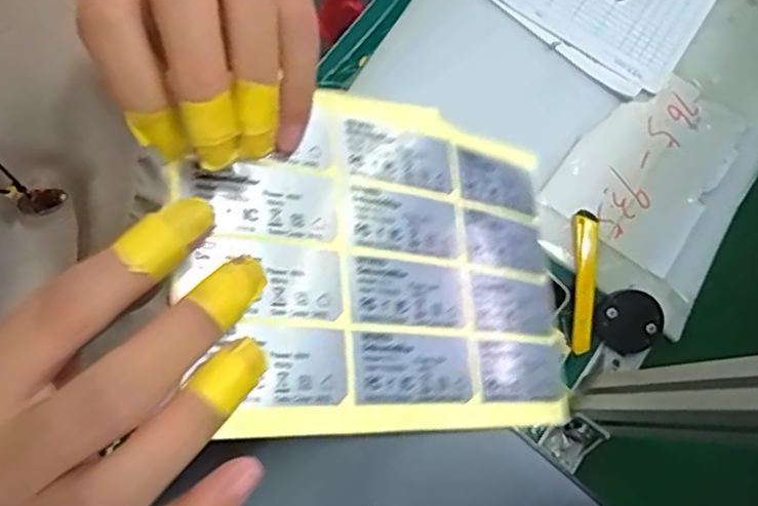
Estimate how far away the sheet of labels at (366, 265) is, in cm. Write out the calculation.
Edges: (169, 293), (552, 293)
Real span: about 13.8 cm
Apparent span = 552 - 169 = 383 px
Focal length: about 630 px
Depth = focal length * real span / apparent span = 630 * 13.8 / 383 = 22.7 cm
